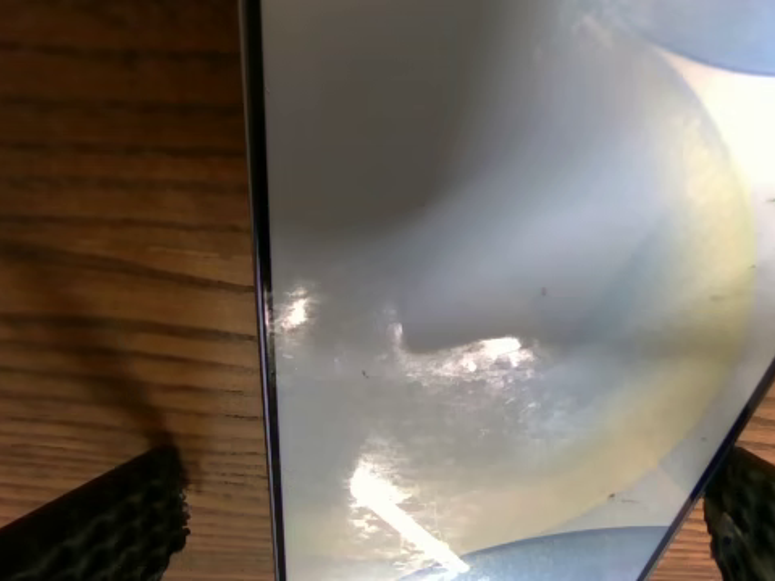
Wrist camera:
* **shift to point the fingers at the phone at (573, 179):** Right by 20 millimeters, up by 55 millimeters.
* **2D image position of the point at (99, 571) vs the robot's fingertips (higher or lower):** Lower.
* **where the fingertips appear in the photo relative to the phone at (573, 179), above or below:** Below.
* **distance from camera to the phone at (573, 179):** 69 millimeters.
